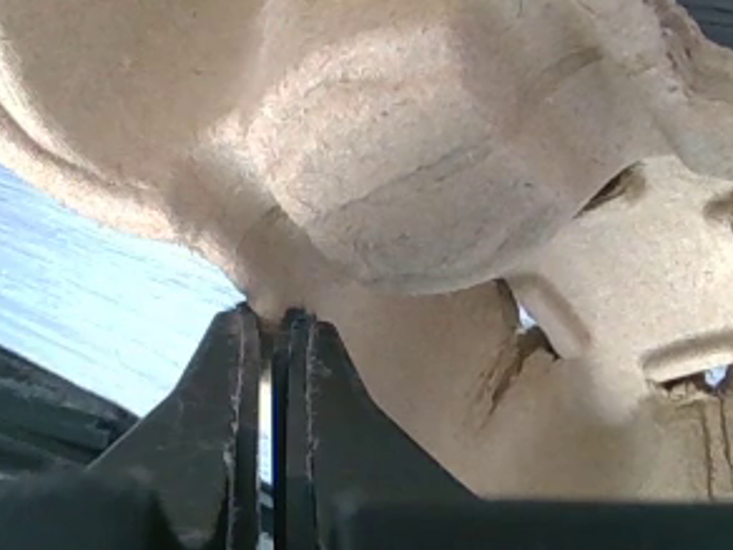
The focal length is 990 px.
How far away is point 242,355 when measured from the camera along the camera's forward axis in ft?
0.40

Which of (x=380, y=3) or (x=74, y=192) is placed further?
(x=74, y=192)

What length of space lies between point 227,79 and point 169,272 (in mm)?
182

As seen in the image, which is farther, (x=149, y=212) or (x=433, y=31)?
(x=149, y=212)

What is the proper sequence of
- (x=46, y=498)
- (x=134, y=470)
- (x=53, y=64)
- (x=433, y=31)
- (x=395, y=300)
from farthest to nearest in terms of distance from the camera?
(x=395, y=300) → (x=53, y=64) → (x=433, y=31) → (x=134, y=470) → (x=46, y=498)

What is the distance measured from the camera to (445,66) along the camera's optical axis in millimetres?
111

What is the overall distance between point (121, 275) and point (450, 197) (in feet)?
0.75

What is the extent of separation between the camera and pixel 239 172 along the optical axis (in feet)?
0.44

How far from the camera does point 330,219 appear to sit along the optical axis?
0.13 meters

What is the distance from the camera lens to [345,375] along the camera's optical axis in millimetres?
114

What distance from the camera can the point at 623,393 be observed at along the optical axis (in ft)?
0.59

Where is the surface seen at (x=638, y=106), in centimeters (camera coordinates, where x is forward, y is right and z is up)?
(11.5, 3.1, 2.0)

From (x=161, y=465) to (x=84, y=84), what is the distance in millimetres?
70

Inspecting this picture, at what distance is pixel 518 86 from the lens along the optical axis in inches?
4.53

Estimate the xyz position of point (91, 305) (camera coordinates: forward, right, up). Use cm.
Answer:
(35.9, -10.2, -1.1)

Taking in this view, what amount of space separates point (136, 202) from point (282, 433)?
0.05 m

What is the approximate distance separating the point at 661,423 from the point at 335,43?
0.10 meters

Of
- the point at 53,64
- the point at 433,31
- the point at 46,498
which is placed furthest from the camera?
the point at 53,64

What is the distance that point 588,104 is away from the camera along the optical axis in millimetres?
118

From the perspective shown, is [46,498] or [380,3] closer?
[46,498]

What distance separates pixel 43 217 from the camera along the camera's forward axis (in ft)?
1.10

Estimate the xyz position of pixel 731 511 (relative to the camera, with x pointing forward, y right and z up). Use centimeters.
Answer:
(3.5, 1.3, -0.8)

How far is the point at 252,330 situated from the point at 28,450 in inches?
1.50
